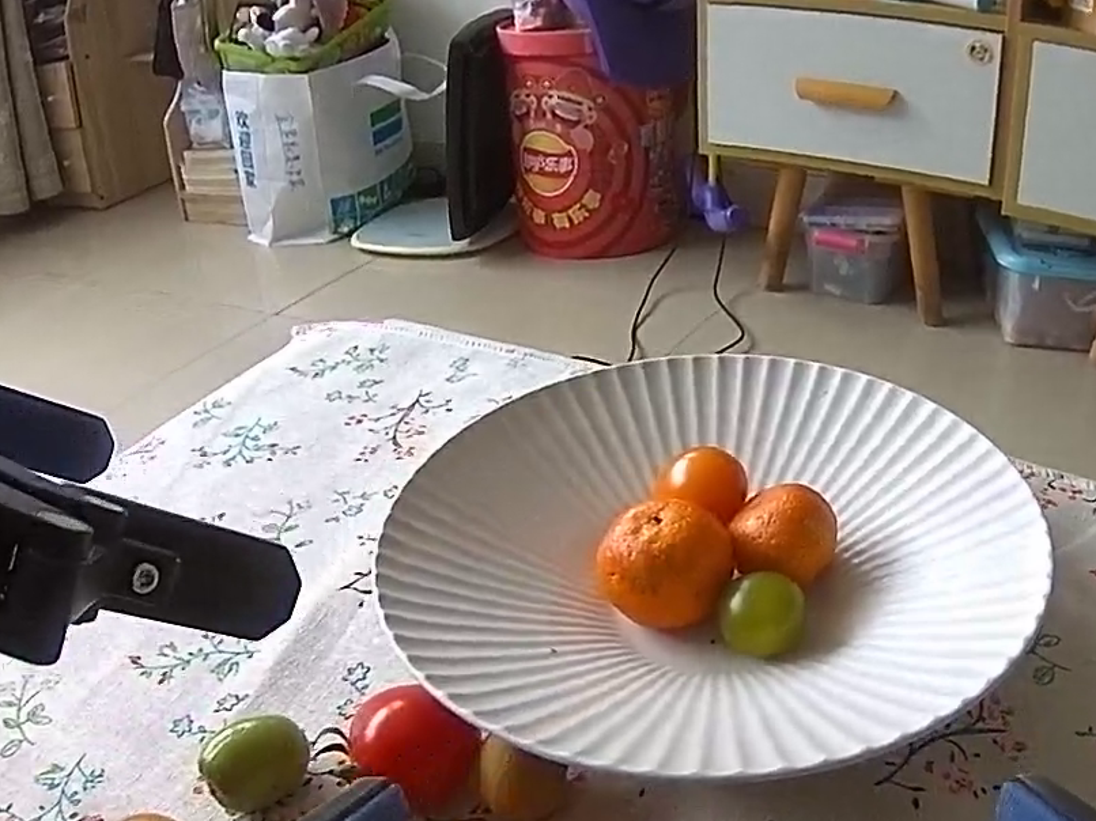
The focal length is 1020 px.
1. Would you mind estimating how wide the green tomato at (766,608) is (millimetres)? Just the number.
26
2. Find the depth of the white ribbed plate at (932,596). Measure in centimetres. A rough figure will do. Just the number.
31
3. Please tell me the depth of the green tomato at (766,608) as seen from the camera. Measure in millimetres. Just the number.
305
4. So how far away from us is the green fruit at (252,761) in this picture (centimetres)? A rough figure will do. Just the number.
27
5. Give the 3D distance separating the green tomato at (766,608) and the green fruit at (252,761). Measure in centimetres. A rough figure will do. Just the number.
16
